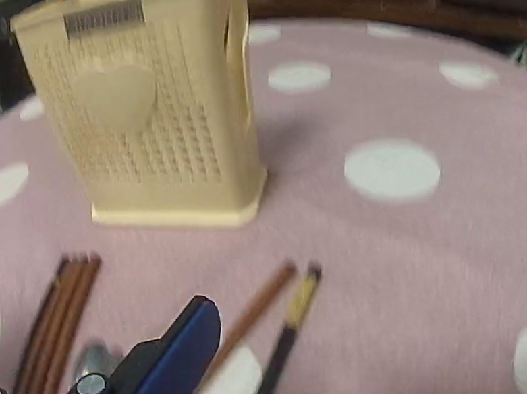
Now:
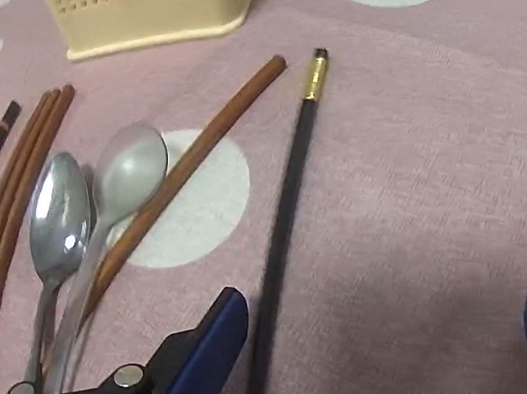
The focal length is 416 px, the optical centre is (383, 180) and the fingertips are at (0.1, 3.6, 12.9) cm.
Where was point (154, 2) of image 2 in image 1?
[172, 183]
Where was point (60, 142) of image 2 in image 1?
[89, 318]
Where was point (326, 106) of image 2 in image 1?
[330, 327]
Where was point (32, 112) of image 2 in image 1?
[62, 276]
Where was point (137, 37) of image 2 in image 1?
[158, 211]
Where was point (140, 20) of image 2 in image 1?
[160, 198]
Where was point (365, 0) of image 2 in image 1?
[372, 190]
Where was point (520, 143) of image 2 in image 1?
[506, 355]
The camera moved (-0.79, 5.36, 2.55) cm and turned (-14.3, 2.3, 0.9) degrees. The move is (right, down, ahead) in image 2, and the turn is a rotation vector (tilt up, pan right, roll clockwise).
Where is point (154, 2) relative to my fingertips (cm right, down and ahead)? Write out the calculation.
In image 1: (172, 183)
Lens distortion: too large to triangulate
Depth by eye ≈ 20.2 cm
Right of the camera ≈ -13.5 cm
Down from the camera ≈ -10.6 cm
Offset = (right, down, depth) − fingertips = (-13.5, -10.6, 20.2) − (0.1, 3.6, 12.9) = (-13.6, -14.2, 7.3) cm
If I closed now, would that point be between the fingertips? no
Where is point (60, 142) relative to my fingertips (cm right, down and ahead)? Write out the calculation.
In image 1: (89, 318)
Lens distortion: too large to triangulate
Depth by eye ≈ 17.0 cm
Right of the camera ≈ -17.1 cm
Down from the camera ≈ -2.0 cm
Offset = (right, down, depth) − fingertips = (-17.1, -2.0, 17.0) − (0.1, 3.6, 12.9) = (-17.2, -5.6, 4.1) cm
If I closed now, would that point be between the fingertips? no
